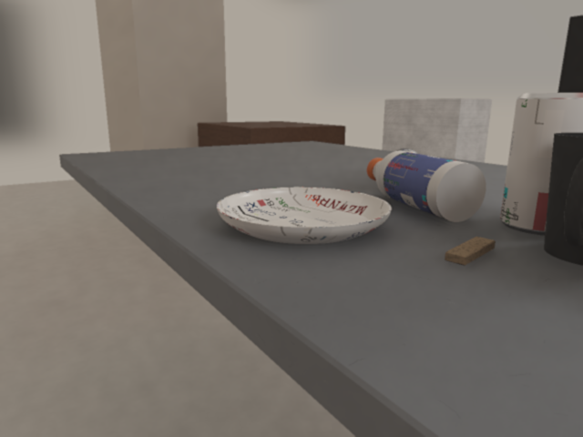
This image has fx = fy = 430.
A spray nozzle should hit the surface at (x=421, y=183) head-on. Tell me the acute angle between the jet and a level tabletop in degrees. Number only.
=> 13
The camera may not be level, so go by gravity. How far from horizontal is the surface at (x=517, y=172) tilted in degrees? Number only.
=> 90
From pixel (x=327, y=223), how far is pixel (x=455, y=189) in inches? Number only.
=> 5.0
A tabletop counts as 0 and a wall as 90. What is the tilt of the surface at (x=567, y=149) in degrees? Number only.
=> 87
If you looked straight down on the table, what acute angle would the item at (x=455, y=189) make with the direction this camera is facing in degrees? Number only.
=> 19
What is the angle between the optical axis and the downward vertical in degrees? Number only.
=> 75
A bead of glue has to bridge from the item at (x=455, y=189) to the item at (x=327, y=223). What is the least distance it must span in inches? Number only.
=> 1.6
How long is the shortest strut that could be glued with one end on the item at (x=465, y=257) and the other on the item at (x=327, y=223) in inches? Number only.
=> 2.4
